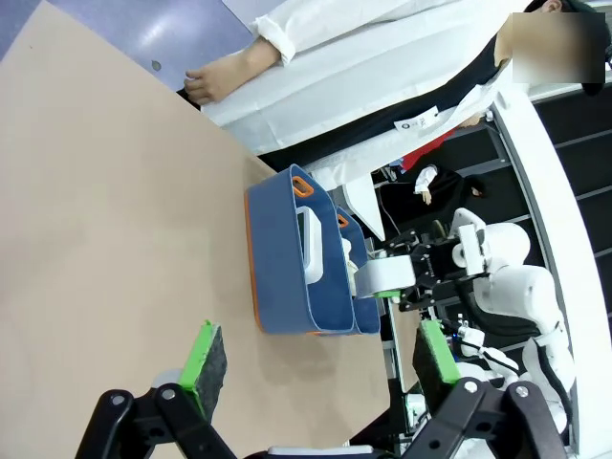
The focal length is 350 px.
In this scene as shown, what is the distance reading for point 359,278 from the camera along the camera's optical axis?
0.536 meters

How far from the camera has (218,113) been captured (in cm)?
62.7

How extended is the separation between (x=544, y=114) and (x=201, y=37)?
4870mm

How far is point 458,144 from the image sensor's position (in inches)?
196.24

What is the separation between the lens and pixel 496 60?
22.58 inches

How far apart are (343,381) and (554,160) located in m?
4.981

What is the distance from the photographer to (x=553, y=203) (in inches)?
155.84

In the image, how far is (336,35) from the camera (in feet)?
1.809

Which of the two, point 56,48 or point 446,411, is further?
point 56,48

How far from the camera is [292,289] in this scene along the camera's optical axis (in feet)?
1.609

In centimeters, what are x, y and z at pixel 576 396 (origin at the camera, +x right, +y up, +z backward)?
(369.3, -220.8, -331.5)

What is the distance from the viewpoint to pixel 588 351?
11.085ft

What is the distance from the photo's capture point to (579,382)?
335.2 cm

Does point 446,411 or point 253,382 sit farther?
point 253,382

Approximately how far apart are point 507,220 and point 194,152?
16.445 ft

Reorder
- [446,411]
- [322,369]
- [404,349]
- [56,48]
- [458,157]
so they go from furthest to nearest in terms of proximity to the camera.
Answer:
1. [458,157]
2. [404,349]
3. [322,369]
4. [56,48]
5. [446,411]

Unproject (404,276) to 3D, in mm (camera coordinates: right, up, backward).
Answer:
(153, -65, -522)

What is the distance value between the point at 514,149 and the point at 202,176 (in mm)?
5155

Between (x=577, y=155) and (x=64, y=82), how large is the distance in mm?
5639

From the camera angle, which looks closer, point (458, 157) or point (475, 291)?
point (475, 291)

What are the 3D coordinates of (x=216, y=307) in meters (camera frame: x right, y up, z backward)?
(-0.117, -0.096, -0.440)

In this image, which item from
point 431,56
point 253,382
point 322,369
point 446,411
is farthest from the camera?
point 322,369

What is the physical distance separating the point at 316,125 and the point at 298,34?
185 millimetres
